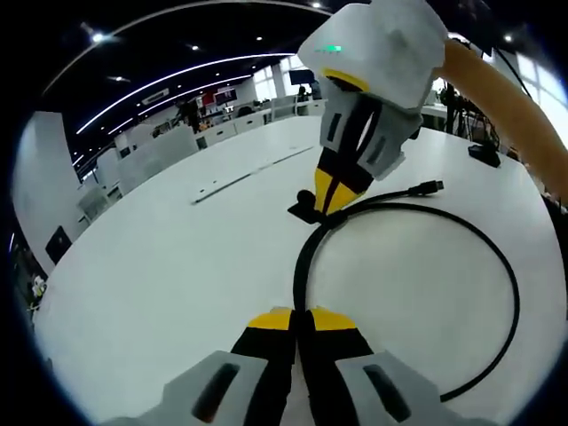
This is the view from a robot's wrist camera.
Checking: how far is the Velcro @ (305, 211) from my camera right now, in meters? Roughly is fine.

0.22 m

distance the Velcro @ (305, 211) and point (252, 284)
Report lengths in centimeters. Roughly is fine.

11 cm

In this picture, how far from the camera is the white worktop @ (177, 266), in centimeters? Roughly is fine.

18 cm

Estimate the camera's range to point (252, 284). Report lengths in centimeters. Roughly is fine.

15 cm

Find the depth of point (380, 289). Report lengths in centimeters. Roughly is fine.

13 cm

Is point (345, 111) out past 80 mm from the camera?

yes

